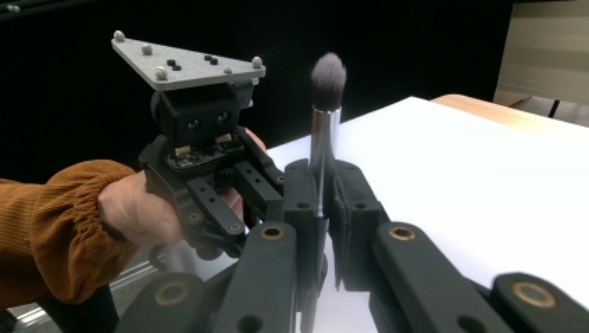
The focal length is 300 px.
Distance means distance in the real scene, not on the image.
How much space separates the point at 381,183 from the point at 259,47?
63.1 centimetres

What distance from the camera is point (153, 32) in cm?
72.8

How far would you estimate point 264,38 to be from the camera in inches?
33.73

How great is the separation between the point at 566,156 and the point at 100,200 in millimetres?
492

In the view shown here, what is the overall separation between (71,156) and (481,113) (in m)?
0.91

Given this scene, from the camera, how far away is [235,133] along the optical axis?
0.20 meters

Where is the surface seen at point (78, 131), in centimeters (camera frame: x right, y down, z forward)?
(-52.2, -8.4, 72.6)

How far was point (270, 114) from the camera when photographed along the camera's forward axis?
0.94m

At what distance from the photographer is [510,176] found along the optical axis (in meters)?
0.35

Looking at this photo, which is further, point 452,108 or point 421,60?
point 421,60

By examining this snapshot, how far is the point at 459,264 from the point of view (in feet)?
0.87

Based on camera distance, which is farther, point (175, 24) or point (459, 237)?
point (175, 24)

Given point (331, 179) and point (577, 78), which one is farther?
point (577, 78)

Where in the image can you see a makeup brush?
(324,110)

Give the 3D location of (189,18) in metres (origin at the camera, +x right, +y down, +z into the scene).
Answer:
(-0.263, -0.371, 0.756)

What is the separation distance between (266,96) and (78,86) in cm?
47.0

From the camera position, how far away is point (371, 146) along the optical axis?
1.541ft

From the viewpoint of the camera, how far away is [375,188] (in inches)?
14.92
